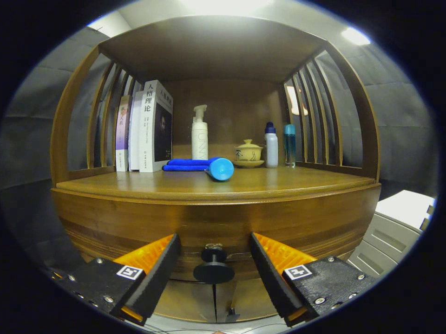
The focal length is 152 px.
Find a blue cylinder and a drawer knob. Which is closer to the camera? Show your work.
Blue cylinder: pixel (221, 169), depth: about 21.3 cm
Drawer knob: pixel (214, 267), depth: about 10.5 cm
Depths: 10.5 < 21.3
Answer: drawer knob
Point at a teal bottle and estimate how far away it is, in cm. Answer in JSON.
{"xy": [289, 145], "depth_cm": 40.9}
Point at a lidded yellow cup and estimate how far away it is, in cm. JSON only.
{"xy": [248, 153], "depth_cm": 38.0}
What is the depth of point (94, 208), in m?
0.143
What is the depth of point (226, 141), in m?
0.496
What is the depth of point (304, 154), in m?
0.392
